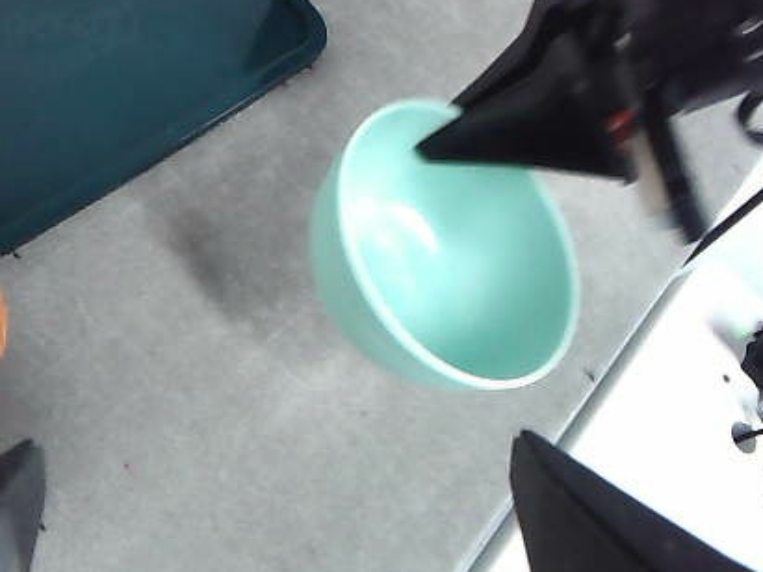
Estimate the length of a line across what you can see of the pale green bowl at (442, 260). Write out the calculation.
Physical size ≈ 12.3 cm
Edges: (331, 168), (562, 355)
Size in the image = √((562 - 331)² + (355 - 168)²) = 297 px
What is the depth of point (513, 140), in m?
0.357
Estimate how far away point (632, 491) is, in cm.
47.5
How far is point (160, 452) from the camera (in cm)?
38.6
